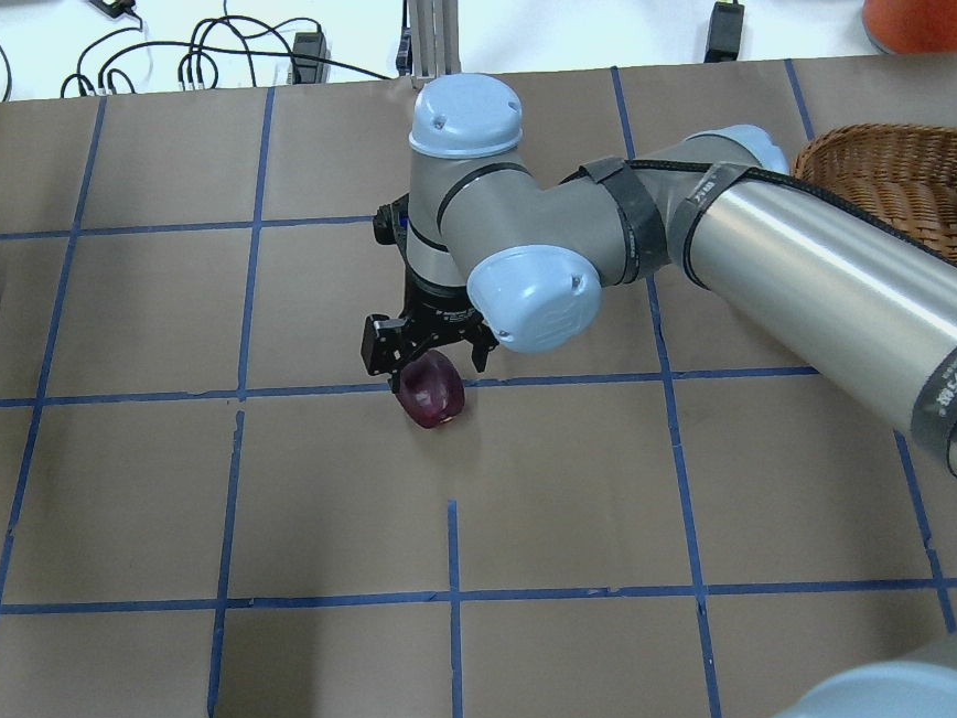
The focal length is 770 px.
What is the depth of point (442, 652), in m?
0.77
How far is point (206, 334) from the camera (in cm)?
93.4
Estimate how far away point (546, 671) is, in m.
0.75
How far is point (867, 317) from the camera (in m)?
0.36
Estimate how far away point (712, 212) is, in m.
0.46
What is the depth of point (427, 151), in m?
0.53
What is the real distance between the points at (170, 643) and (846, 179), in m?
0.95
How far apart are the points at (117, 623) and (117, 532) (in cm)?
9.7
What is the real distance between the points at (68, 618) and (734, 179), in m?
0.75
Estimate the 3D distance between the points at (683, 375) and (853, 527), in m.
0.23
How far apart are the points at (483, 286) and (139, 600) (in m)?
0.54
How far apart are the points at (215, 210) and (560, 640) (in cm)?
67.8
